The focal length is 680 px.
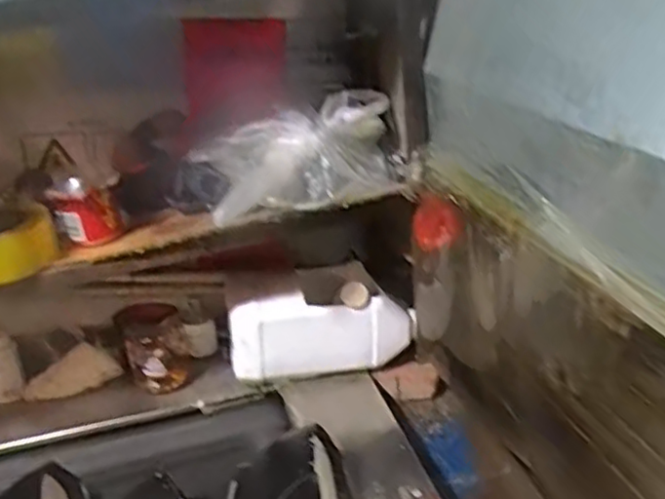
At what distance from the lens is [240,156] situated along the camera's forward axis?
916 mm

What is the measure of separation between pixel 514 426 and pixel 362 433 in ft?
0.708

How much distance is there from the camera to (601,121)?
537 millimetres

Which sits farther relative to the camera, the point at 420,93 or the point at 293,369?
the point at 293,369

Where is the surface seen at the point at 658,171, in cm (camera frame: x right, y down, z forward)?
(22.9, -5.5, 47.4)

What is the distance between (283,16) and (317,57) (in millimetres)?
91

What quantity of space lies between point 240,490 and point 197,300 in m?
0.378

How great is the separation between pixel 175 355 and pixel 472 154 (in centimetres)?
55.2

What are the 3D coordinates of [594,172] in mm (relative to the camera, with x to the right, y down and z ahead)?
(217, -63, 561)

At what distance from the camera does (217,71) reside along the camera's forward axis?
1070 mm

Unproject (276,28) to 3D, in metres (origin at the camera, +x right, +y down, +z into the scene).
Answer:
(-0.089, -0.351, 1.075)

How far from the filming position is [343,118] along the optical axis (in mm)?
919

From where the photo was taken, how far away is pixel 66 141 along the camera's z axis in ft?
3.372

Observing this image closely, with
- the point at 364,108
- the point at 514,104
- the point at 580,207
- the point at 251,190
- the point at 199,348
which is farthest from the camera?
the point at 199,348

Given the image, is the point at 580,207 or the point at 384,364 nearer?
the point at 580,207

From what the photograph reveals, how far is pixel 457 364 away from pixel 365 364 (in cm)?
13.6

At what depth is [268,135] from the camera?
35.45 inches

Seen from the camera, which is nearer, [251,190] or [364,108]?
[251,190]

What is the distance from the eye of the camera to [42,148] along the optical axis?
1035 mm

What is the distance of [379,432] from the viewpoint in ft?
3.177

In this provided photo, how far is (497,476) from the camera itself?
88.4 cm

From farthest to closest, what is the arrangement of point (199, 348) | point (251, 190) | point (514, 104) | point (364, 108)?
point (199, 348), point (364, 108), point (251, 190), point (514, 104)

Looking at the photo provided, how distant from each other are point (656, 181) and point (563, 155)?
0.421 ft
